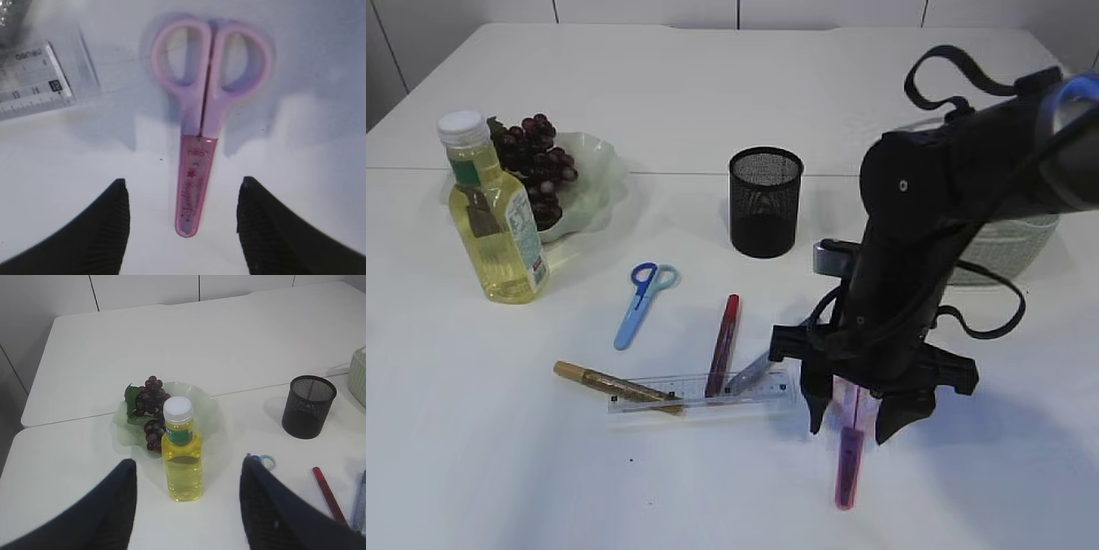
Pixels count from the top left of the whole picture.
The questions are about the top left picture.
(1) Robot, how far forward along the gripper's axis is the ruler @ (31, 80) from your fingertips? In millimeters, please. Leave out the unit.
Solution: 25
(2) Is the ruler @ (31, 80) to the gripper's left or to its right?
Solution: left
